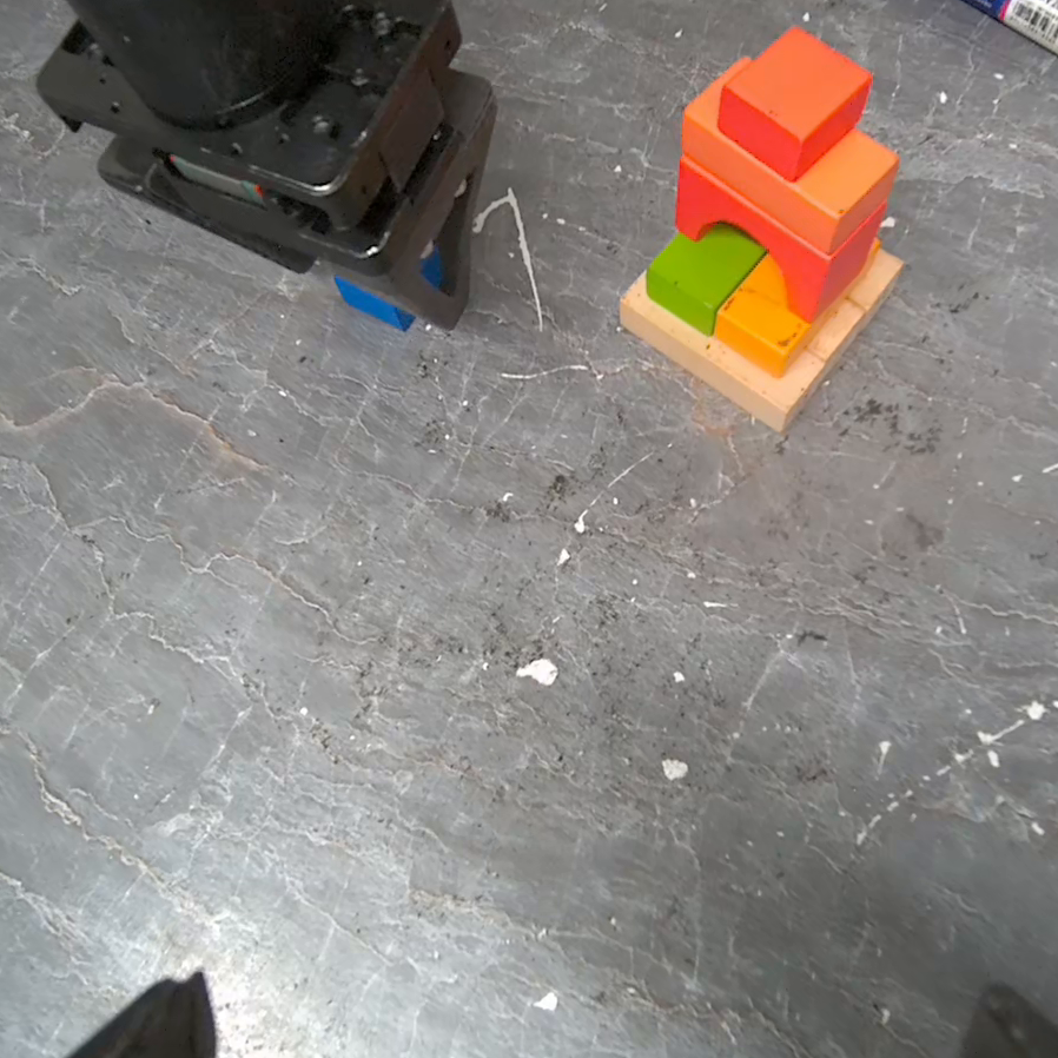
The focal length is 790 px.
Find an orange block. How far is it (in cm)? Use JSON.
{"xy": [793, 103], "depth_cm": 22.2}
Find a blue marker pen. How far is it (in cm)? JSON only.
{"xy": [1045, 10], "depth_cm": 32.9}
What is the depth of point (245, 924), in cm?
23.9
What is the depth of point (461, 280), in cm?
28.2
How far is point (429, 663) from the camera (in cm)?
26.3
